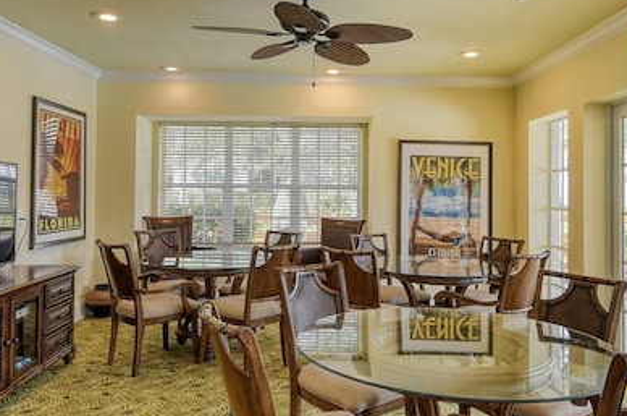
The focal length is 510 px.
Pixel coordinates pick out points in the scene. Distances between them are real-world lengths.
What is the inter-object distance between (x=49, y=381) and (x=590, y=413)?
3406 millimetres

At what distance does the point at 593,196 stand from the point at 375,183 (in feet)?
7.22

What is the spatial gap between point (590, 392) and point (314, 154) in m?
4.72

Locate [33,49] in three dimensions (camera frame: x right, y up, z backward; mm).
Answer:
(-2418, 1366, -4360)

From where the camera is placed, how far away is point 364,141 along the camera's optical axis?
6.05 metres

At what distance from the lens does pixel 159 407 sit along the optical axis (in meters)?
3.28

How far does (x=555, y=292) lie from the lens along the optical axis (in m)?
5.10

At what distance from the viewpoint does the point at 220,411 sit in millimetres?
3230

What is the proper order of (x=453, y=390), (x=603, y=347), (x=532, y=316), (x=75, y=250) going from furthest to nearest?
(x=75, y=250) → (x=532, y=316) → (x=603, y=347) → (x=453, y=390)

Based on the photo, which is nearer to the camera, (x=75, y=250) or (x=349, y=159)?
(x=75, y=250)

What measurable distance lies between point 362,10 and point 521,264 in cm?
209

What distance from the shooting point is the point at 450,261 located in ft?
15.2

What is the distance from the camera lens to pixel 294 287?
8.57 feet

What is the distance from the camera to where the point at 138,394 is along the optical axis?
348 centimetres

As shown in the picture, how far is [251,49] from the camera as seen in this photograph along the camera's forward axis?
15.0ft

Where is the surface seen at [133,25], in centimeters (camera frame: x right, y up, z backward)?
(-140, 142, -395)

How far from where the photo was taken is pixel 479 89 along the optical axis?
223 inches

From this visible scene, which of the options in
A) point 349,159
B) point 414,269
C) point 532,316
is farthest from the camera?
point 349,159

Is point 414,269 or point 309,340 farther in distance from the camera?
point 414,269

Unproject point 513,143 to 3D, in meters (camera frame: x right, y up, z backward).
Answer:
(2.20, 0.72, -5.68)

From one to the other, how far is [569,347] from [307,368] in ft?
3.80

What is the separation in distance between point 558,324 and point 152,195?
15.5ft

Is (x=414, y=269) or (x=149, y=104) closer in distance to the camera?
(x=414, y=269)
